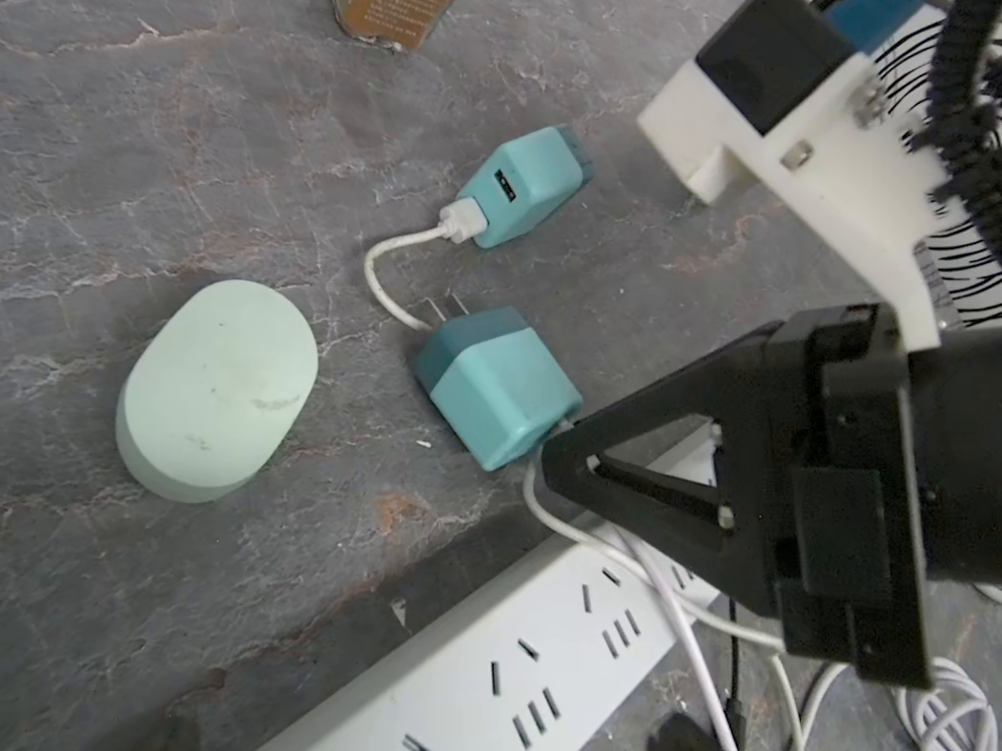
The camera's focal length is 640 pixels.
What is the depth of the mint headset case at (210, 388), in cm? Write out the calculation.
True size: about 4.0 cm
Endpoints: (150, 344), (282, 441)
Apparent size = sqrt((282 - 150)^2 + (441 - 344)^2) = 164 px
Depth = focal length * true size / apparent size = 640 * 4.0 / 164 = 15.6 cm
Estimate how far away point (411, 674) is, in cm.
15.9
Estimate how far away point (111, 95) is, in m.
0.206
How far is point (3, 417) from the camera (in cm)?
15.8
